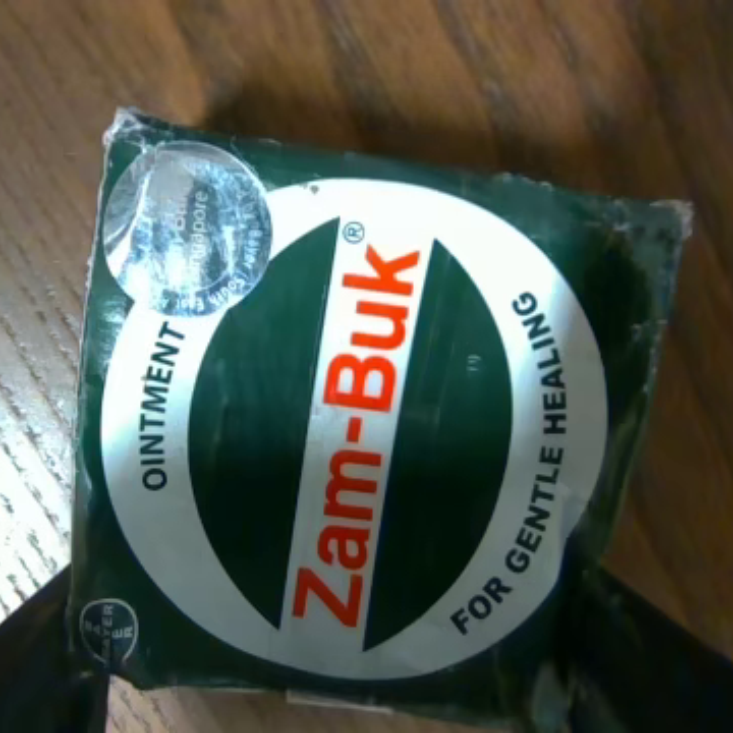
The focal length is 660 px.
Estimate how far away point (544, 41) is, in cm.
8.9
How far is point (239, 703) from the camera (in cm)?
10.0
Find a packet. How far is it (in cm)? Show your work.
Pixel: (377, 322)
Opposite edges: (79, 390), (623, 480)
Size in pixels = √((623 - 79)² + (480 - 390)²) = 551 px
True size ≈ 6.0 cm
Depth = focal length · true size / size in pixels = 660 · 6.0 / 551 = 7.2 cm
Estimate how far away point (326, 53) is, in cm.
8.9
